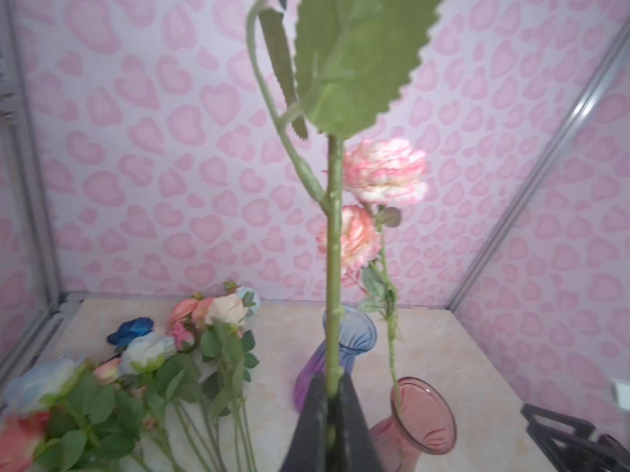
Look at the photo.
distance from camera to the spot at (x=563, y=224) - 70.4 cm
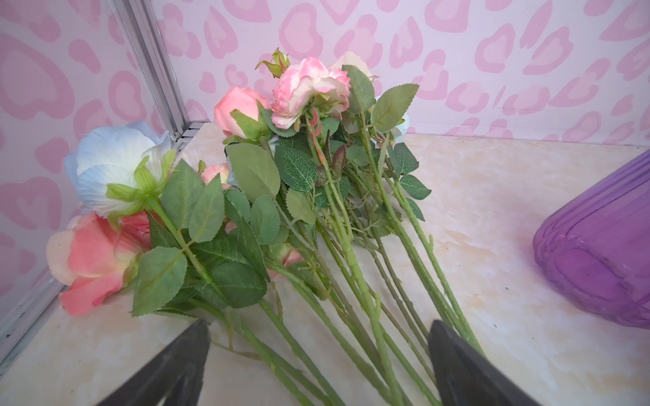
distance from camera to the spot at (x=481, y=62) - 37.9 cm
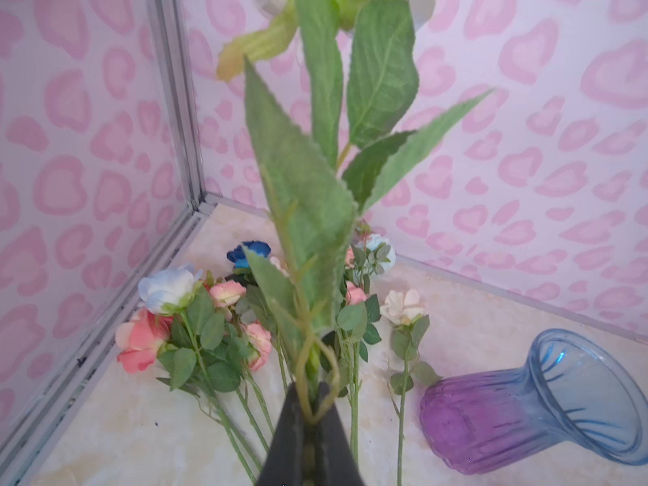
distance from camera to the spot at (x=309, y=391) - 8.6 cm
